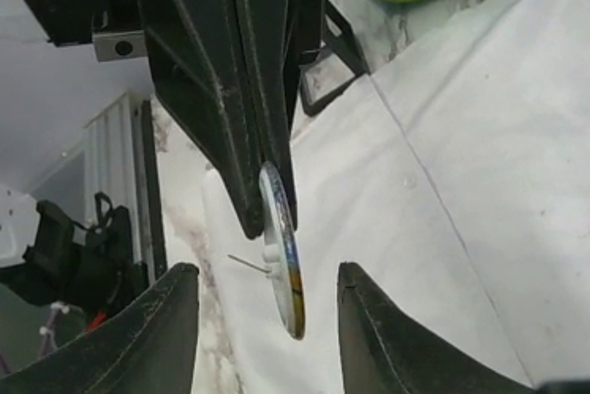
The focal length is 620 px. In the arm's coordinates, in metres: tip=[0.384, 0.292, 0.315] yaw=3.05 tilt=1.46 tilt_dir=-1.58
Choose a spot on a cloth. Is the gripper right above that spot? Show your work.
Cloth: pixel (560, 179)
Spot straight below the gripper: (274, 281)
Gap right in the image ≈ 0.034 m
Gap up in the image ≈ 0.173 m
Image right, in the arm's axes = (cos(yaw), sin(yaw)) = (cos(3.05), sin(3.05)) = (-0.996, 0.091)
Image up, in the arm's axes = (-sin(yaw), cos(yaw)) = (-0.091, -0.996)
Move = gap right × image right + gap up × image up = 0.034 × (-0.996, 0.091) + 0.173 × (-0.091, -0.996) = (-0.050, -0.169) m
Target = tip + move = (0.384, 0.292) + (-0.050, -0.169) = (0.334, 0.123) m
Distance to move = √((-0.050)² + (-0.169)²) = 0.176 m
Lined up (within 0.02 m)? 0.176 ≥ 0.02, so no
